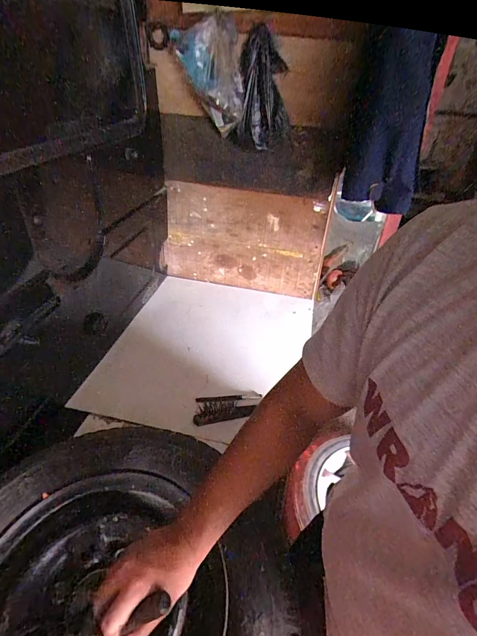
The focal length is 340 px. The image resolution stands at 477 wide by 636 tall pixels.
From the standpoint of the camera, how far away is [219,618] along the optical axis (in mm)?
425

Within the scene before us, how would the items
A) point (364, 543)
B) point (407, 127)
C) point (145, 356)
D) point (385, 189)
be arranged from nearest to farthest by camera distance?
point (364, 543), point (407, 127), point (385, 189), point (145, 356)

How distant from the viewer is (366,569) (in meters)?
0.294

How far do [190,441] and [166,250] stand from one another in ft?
2.510

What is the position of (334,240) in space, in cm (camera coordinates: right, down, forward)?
(61.7, -50.2, 219.1)

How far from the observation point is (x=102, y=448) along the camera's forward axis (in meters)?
0.587

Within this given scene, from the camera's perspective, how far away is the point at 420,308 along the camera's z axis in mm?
244

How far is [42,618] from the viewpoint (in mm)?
425

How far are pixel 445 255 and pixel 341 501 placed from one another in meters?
0.263

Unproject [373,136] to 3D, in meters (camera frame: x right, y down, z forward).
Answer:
(0.321, -0.432, 0.807)

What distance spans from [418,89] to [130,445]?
0.921 m

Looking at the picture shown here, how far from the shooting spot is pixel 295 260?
111.9 cm

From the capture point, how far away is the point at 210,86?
832 millimetres

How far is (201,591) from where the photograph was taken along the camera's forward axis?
44.4 cm

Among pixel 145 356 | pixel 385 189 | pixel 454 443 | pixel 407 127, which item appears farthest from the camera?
pixel 145 356

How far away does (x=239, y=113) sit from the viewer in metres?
0.876

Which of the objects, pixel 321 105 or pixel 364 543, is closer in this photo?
pixel 364 543

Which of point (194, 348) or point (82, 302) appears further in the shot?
point (194, 348)

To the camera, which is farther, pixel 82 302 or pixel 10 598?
pixel 82 302

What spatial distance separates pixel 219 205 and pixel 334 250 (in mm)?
1358

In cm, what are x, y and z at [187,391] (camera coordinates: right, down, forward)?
(-14.1, 20.2, 93.6)

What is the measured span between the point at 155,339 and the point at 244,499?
66.5 centimetres

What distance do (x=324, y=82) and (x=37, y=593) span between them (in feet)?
3.631
